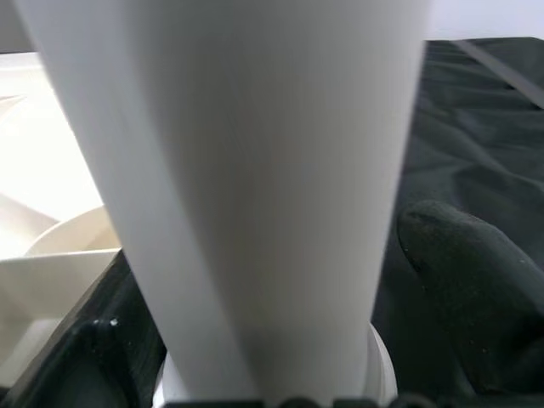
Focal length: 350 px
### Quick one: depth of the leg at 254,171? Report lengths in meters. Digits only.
0.051

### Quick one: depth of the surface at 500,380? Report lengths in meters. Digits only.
0.060

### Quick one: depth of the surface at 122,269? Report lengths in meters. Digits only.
0.071

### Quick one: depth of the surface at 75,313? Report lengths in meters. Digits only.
0.062

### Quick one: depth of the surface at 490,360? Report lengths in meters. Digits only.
0.062

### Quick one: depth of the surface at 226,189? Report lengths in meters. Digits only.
0.053

